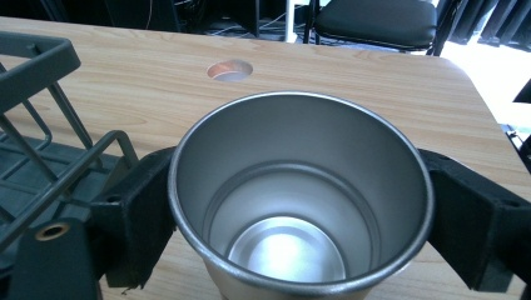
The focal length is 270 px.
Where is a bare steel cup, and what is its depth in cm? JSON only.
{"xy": [301, 194], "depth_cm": 12.6}
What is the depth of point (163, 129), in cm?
22.6
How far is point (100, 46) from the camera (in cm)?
34.6
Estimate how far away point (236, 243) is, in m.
0.125
